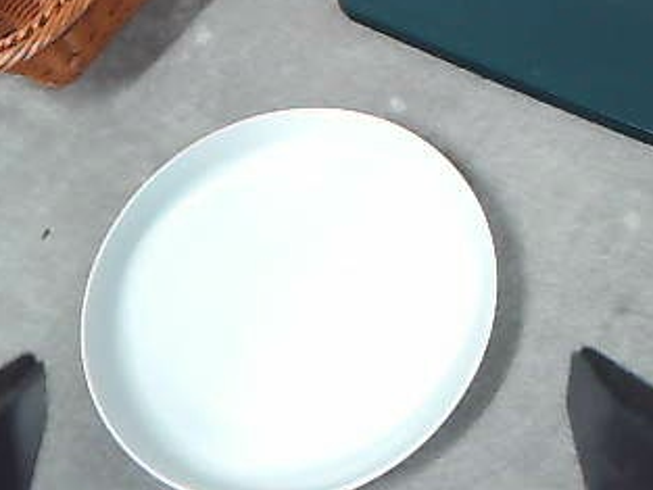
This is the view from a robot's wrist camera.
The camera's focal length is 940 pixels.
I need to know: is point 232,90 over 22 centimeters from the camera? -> Yes
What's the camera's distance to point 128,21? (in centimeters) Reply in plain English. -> The estimated depth of point 128,21 from the camera is 53.2 centimeters.
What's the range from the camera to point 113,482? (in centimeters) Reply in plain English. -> The depth of point 113,482 is 40.7 centimeters.
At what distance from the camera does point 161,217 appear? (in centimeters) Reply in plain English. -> The z-distance from the camera to point 161,217 is 45.5 centimeters.
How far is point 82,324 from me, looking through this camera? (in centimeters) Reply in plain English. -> In camera coordinates, point 82,324 has a depth of 42.5 centimeters.
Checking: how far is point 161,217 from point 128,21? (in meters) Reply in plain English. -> Point 161,217 and point 128,21 sit about 0.143 meters from each other.
